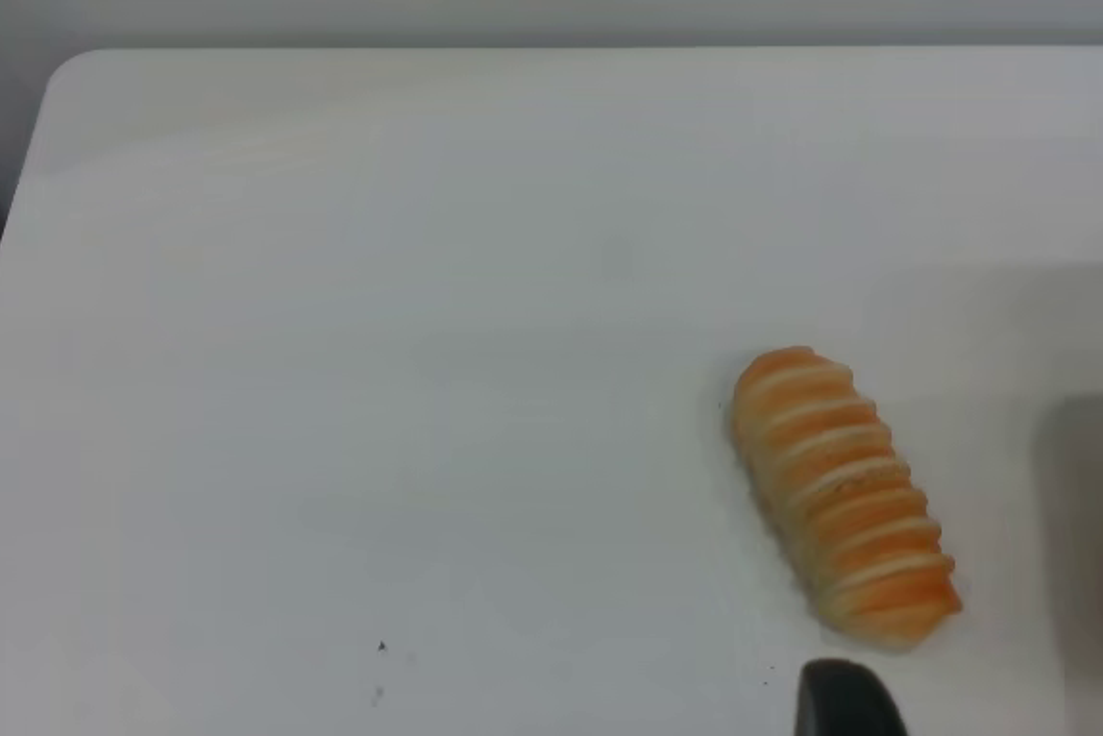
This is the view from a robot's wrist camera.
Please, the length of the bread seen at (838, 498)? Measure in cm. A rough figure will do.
15
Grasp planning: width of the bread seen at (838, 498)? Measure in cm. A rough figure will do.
6
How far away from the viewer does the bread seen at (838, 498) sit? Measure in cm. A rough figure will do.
50
